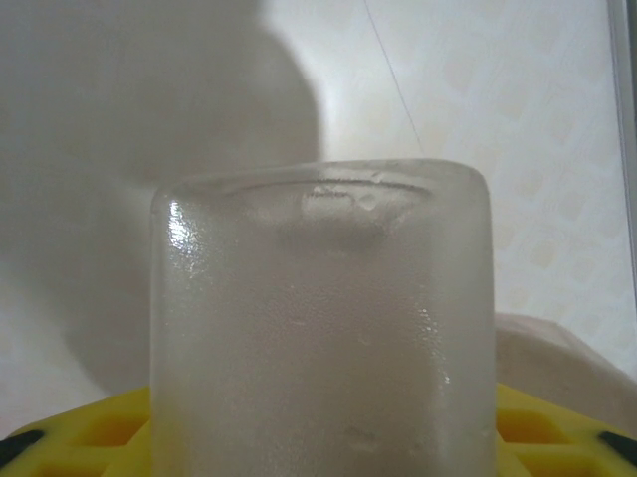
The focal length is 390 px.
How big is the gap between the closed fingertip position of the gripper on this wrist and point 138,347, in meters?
0.292

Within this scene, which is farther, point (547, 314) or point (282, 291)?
point (547, 314)

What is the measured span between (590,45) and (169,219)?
0.323m

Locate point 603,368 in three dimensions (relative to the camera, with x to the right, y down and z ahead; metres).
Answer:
(0.118, 0.052, 0.160)

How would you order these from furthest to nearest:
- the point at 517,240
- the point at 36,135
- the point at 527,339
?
the point at 517,240 → the point at 36,135 → the point at 527,339

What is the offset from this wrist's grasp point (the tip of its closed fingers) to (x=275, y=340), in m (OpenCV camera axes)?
(-0.007, -0.021, -0.035)

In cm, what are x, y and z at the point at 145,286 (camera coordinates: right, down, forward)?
(-13.7, 3.6, 31.0)

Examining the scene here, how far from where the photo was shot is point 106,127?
0.256 metres

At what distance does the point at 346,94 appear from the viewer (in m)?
0.265

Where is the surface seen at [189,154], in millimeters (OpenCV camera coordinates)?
(-89, -60, 270)

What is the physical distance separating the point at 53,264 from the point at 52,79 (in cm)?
13.4

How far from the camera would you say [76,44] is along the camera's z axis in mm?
233

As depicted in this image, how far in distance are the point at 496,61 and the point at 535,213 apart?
0.426 ft

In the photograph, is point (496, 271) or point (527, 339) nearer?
point (527, 339)

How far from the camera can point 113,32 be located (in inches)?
9.19

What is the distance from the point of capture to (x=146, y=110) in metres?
0.254

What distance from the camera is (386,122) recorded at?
27.6cm

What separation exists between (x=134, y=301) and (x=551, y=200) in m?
0.350

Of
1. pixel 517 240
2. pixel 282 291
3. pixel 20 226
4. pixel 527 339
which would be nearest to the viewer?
pixel 282 291

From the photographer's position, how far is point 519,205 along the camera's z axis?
319mm

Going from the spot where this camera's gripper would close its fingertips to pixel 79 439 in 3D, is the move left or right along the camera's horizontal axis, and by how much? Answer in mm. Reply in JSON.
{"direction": "left", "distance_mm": 38}

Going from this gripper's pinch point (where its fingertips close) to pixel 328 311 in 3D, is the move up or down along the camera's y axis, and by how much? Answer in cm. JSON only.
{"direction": "up", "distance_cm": 2.6}

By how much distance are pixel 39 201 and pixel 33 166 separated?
25 millimetres

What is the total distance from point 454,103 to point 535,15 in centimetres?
7.3

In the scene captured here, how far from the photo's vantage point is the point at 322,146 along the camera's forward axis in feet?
0.914

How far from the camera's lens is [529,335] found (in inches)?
7.54

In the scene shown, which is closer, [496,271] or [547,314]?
[496,271]
